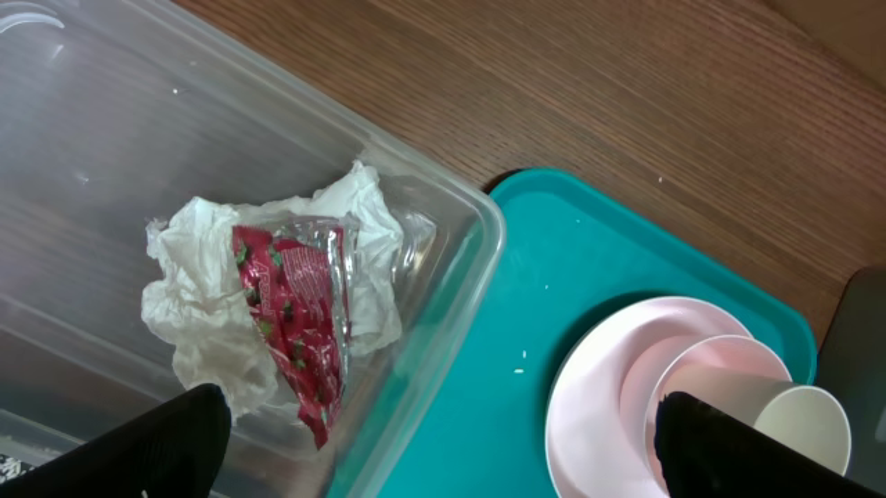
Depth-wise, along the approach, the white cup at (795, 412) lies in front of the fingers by 119 millimeters.
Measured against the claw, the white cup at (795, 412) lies right.
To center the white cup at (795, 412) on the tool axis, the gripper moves 203 millimeters to the right and 125 millimeters down.
